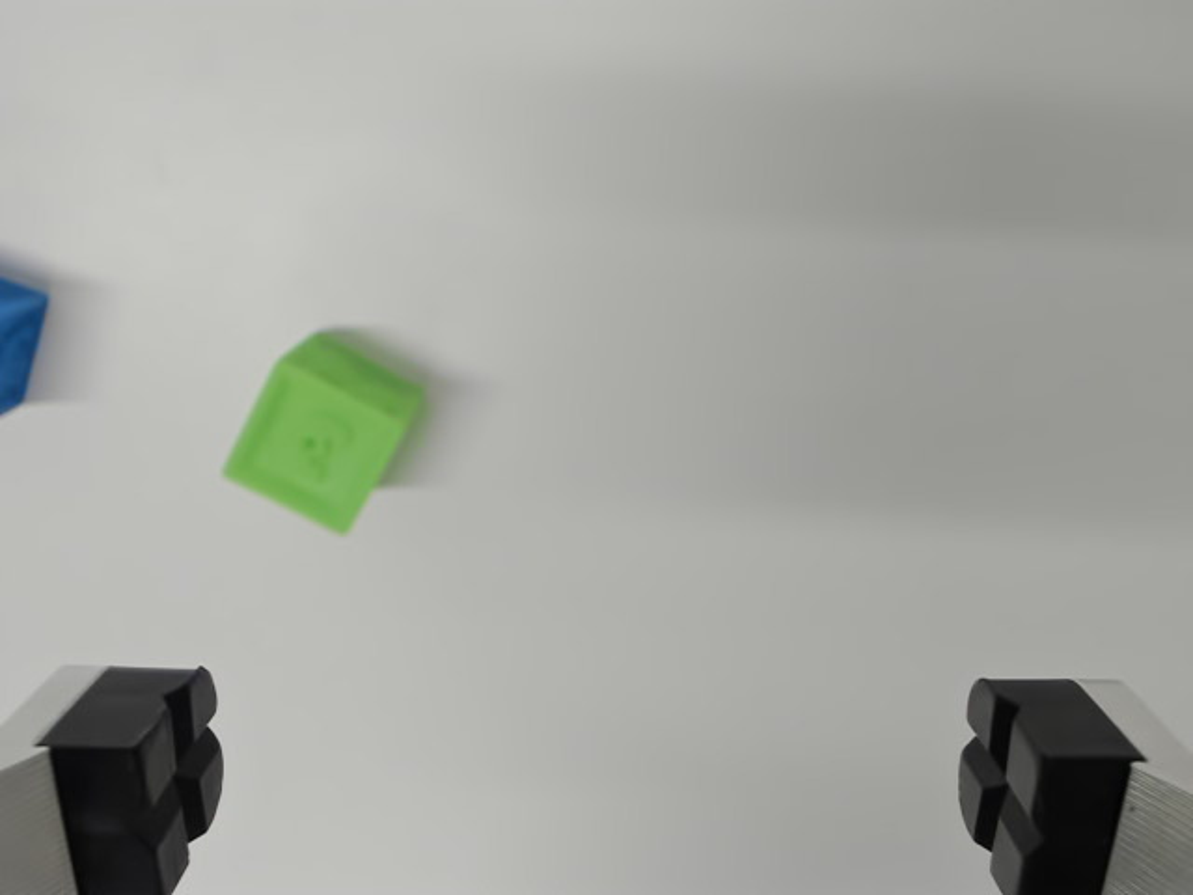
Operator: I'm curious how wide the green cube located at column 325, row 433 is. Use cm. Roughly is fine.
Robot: 6 cm
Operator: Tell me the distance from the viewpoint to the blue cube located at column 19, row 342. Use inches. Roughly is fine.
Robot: 15 in
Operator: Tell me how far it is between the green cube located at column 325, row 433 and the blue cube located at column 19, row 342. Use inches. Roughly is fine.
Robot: 5 in
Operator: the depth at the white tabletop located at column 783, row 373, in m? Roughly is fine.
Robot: 0.42 m
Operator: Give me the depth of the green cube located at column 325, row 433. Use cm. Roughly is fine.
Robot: 37 cm
